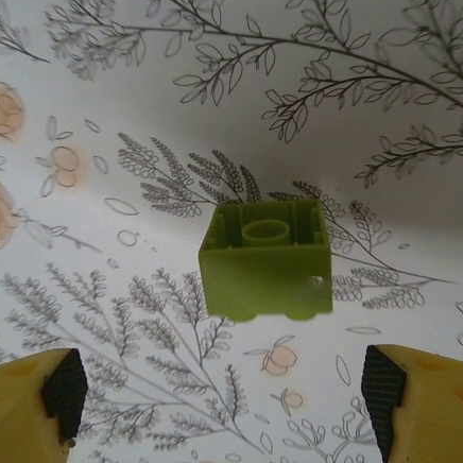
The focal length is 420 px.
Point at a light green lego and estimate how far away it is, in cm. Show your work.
Location: (264, 253)
Edges: (200, 262), (330, 258)
Apparent size = √((330 − 200)² + (262 − 258)²) = 130 px
Actual size ≈ 3.1 cm
Depth = focal length × actual size ÷ apparent size = 420 × 3.1 ÷ 130 = 10.0 cm
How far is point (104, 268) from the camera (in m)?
0.144
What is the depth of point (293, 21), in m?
0.108
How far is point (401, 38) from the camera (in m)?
0.106
